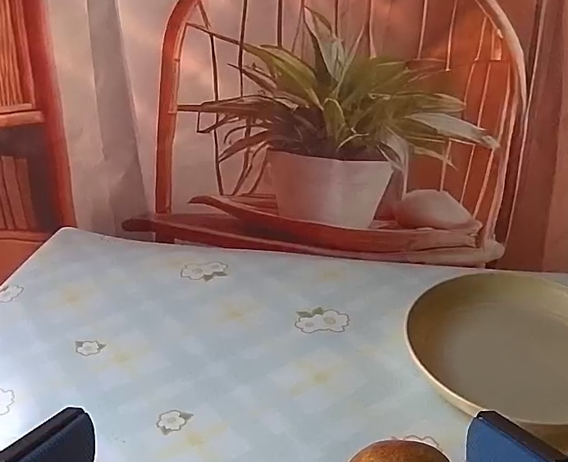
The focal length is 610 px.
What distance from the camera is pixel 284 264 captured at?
23.64 inches

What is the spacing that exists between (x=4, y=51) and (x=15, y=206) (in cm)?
20.9

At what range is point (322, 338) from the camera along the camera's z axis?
0.493 meters

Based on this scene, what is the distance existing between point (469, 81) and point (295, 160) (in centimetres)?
21.3

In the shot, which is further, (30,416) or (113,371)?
(113,371)

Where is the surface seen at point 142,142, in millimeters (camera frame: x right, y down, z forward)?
(-168, -106, 712)

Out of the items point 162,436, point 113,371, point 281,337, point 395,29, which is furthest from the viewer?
point 395,29

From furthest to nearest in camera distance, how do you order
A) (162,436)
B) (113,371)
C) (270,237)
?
1. (270,237)
2. (113,371)
3. (162,436)

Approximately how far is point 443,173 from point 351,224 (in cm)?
12.3

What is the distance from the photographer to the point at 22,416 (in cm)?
40.2

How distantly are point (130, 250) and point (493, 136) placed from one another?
0.412 m

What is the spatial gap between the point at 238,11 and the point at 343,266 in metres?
0.288

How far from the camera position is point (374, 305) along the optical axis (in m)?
0.534

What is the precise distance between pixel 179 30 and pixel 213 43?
0.041 meters

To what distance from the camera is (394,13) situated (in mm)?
598

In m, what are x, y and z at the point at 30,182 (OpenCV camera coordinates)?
(-0.324, -0.065, 0.739)

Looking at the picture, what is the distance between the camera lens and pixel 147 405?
420 mm

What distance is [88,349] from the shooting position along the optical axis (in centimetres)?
47.4

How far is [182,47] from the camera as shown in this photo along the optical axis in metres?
0.647

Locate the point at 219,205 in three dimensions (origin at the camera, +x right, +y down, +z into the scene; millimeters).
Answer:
(-78, -31, 739)

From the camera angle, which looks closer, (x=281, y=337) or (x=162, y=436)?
(x=162, y=436)

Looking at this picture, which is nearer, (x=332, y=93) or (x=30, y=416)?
(x=30, y=416)

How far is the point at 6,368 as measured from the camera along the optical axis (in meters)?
0.450
